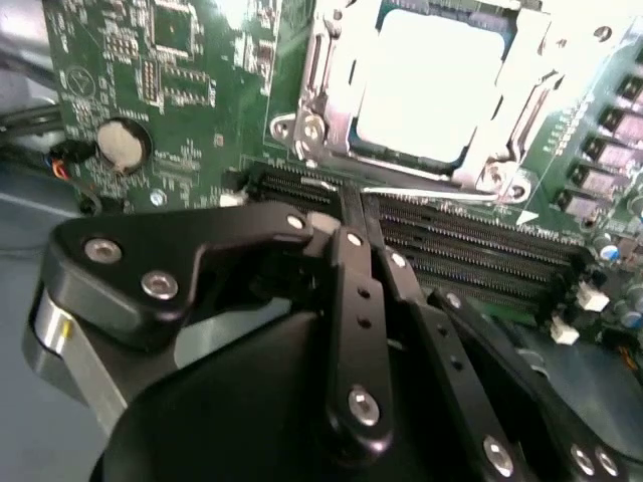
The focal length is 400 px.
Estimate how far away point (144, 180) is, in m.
0.180
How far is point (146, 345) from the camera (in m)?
0.070
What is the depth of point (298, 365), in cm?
7.4
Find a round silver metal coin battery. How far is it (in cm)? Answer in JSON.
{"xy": [123, 147], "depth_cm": 16.6}
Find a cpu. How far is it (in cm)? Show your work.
Pixel: (429, 82)
Endpoints: (368, 73), (492, 103)
Size in the image = sqrt((492 - 368)^2 + (103 - 73)^2) = 128 px
True size: about 4.3 cm
Distance from the camera = focal length * true size / size in the image = 400 * 4.3 / 128 = 13.4 cm
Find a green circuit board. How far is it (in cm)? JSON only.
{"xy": [191, 90], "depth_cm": 15.4}
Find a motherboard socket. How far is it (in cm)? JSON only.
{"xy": [331, 110], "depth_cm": 14.2}
